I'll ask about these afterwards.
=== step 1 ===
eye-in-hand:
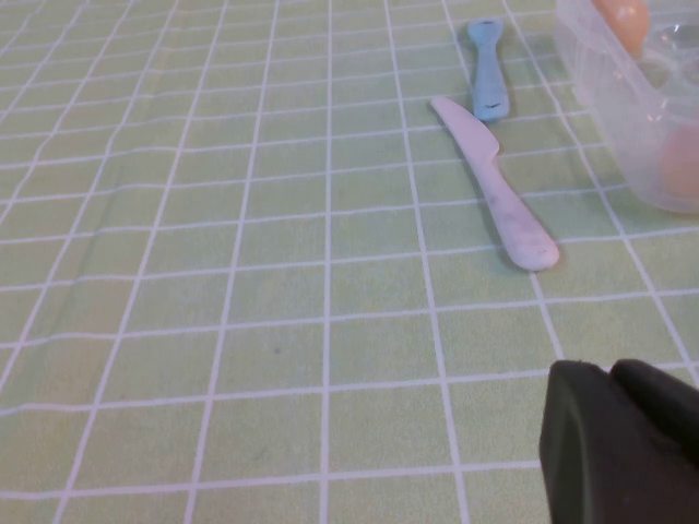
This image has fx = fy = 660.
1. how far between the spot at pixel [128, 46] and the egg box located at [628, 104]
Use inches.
14.9
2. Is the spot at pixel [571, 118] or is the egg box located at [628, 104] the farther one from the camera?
spot at pixel [571, 118]
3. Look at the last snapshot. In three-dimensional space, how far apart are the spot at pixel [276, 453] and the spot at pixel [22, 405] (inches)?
4.3
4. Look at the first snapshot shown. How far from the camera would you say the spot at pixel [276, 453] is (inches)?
9.5
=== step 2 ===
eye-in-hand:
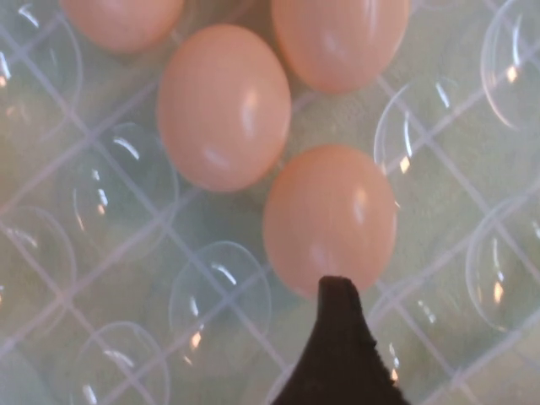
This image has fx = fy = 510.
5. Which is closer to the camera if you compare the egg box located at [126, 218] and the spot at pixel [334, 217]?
spot at pixel [334, 217]
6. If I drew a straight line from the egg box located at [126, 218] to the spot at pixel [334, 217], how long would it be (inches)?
3.4
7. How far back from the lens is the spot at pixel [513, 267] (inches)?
7.6
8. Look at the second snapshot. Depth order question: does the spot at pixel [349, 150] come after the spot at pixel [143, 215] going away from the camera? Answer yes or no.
no
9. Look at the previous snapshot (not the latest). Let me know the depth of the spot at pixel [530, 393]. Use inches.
9.8
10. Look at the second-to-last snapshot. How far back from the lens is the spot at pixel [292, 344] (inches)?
11.0
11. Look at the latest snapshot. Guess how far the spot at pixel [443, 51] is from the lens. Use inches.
7.5
